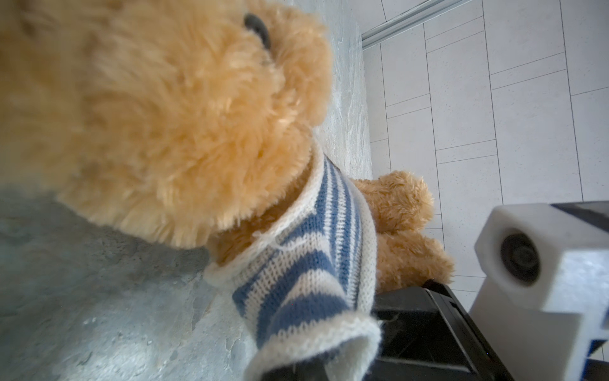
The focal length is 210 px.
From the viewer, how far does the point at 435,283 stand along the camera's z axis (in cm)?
15.1

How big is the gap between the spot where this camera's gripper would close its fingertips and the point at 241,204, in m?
0.057

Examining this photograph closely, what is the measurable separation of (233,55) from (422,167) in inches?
27.80

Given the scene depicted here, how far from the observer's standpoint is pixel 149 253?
12.2cm

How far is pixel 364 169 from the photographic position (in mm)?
574

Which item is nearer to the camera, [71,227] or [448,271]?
[71,227]

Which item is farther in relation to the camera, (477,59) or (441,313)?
(477,59)

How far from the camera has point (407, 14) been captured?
63.0cm

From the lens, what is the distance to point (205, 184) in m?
0.067

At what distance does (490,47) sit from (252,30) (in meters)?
0.787

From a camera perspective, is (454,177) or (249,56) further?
(454,177)

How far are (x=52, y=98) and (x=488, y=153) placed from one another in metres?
0.777

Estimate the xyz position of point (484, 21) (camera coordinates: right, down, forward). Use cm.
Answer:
(50.2, -44.6, 55.9)

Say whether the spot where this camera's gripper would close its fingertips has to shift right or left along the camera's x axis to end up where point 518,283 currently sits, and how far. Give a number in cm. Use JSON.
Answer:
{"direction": "right", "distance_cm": 8.9}

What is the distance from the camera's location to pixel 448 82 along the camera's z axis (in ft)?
1.971

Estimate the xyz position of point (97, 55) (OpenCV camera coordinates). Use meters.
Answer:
(-0.047, -0.033, 0.051)

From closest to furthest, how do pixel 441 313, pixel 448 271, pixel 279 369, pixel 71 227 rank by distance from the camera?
pixel 279 369
pixel 71 227
pixel 441 313
pixel 448 271

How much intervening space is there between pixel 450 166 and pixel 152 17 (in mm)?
735

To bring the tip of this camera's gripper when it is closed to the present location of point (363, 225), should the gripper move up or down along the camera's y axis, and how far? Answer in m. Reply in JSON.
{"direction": "up", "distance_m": 0.039}

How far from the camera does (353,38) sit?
0.571 metres

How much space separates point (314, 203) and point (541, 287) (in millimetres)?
84

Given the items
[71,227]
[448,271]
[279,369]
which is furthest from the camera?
[448,271]

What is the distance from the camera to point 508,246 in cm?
8.7

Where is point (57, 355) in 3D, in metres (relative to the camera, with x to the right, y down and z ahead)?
(-0.100, 0.060, 0.089)

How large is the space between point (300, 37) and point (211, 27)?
0.036 metres

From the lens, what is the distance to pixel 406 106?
2.152ft

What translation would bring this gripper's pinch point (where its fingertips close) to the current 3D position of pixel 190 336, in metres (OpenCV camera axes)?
(-0.066, 0.031, 0.044)
